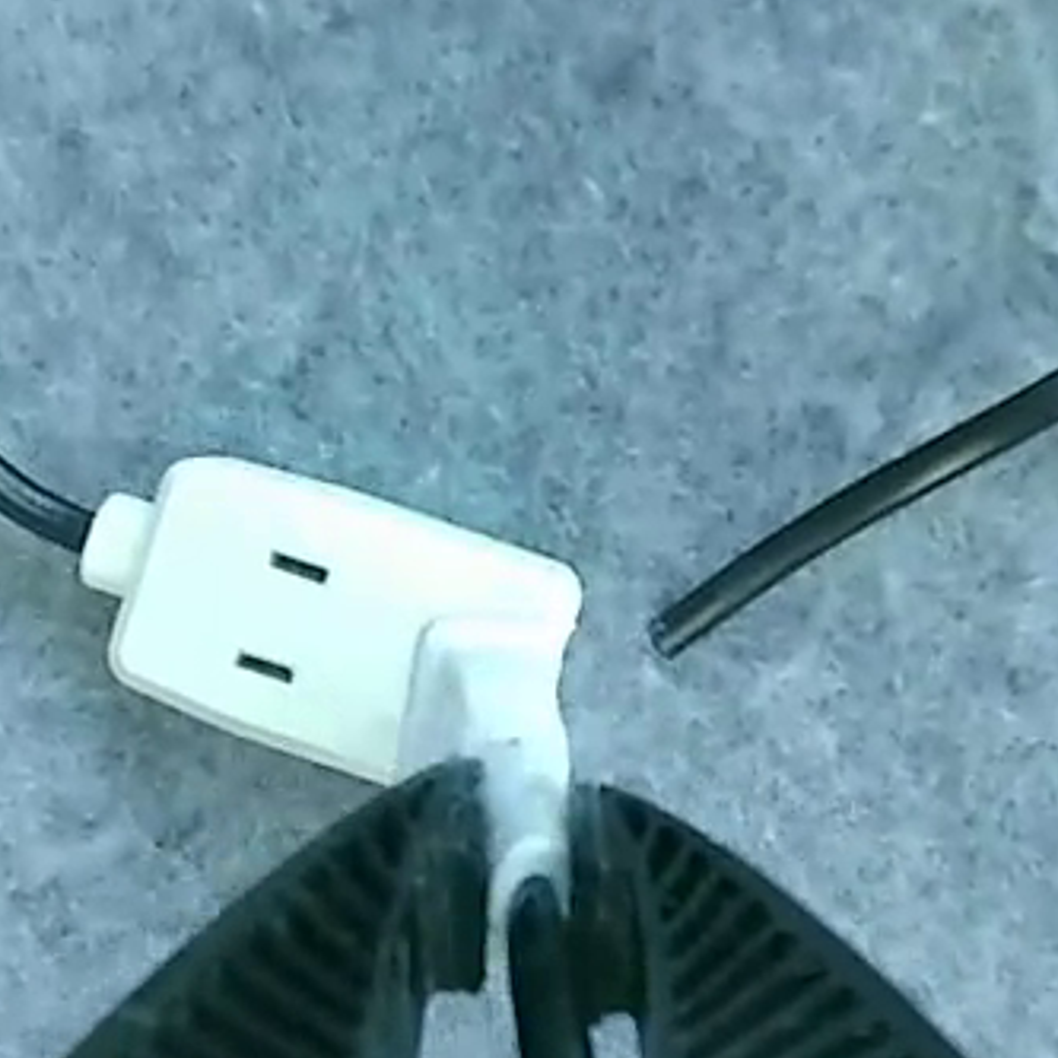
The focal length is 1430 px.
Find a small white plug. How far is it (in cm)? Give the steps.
Pixel: (306, 614)
Edge pixels: (291, 750), (374, 500)
Size in the image = sqrt((374 - 291)**2 + (750 - 500)**2) = 263 px
Physical size ~ 2.8 cm
Depth = focal length * physical size / size in the image = 1430 * 2.8 / 263 = 15.2 cm
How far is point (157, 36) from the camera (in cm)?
17.3
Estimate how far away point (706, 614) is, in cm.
17.4
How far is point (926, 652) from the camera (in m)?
0.177
